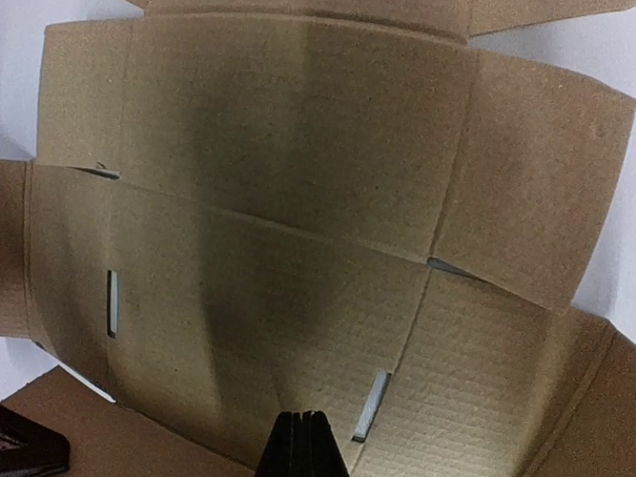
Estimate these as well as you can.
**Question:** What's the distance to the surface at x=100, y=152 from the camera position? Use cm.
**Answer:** Somewhere near 11.1 cm.

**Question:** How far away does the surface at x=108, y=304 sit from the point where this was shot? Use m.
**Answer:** About 0.122 m.

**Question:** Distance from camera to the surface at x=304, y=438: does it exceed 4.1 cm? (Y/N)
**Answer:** Y

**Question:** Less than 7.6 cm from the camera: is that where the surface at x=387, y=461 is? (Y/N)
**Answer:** N

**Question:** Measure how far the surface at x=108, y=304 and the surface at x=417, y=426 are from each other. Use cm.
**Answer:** Straight line: 11.9 cm.

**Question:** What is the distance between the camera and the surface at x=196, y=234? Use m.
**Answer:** About 0.105 m from the camera.

